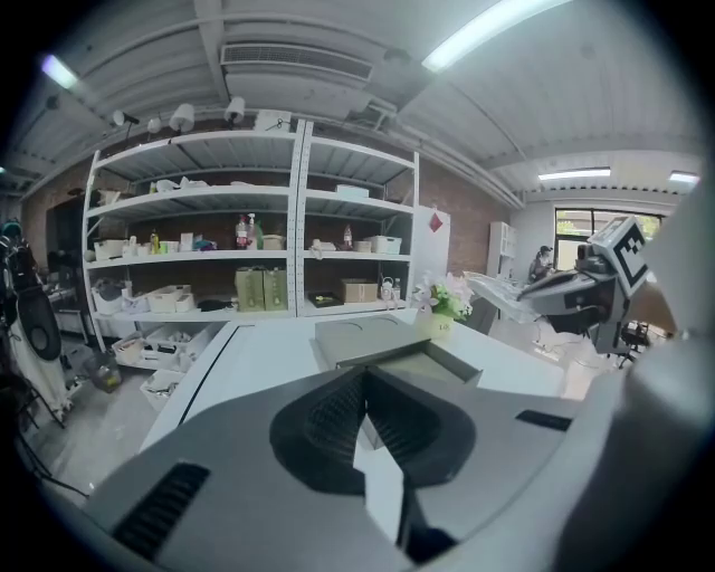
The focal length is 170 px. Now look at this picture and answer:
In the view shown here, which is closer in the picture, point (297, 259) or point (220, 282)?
point (297, 259)

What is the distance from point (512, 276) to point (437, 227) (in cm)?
347.7

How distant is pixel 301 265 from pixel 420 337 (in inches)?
37.95

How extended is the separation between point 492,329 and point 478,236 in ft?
5.834

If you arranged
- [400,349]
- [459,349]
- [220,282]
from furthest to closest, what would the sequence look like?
[220,282] → [459,349] → [400,349]

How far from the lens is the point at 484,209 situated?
9.287ft

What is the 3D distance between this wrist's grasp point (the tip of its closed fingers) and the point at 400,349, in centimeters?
26.1

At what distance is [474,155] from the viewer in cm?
218.7

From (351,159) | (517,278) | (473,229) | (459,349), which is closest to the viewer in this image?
(459,349)

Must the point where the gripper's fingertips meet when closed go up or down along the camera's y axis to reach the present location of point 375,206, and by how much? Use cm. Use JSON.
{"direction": "up", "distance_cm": 68.9}

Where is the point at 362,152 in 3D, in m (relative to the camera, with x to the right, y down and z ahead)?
(0.018, -1.035, 1.109)

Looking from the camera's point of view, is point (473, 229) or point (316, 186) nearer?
point (316, 186)

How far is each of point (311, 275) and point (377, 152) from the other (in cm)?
133.4

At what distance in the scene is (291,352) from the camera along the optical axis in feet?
1.240

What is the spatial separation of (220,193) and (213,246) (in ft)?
1.239

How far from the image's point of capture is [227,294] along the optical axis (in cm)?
141.8

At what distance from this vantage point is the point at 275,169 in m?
1.369

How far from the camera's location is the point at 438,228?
1.584 meters

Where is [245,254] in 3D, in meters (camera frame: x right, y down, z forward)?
(-0.742, -0.204, 0.958)

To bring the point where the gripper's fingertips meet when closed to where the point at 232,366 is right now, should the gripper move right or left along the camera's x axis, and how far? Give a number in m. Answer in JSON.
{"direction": "left", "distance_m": 0.281}

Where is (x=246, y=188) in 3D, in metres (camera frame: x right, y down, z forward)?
(-0.731, -0.628, 0.874)

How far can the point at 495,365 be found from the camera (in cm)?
32.1

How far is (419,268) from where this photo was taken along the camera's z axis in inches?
63.27

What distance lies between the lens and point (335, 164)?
138.1 centimetres

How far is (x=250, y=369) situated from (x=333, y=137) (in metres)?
2.282

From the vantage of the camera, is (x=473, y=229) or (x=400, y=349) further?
(x=473, y=229)

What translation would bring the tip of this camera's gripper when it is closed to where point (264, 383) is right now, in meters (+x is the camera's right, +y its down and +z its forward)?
(-0.188, 0.131, 0.155)
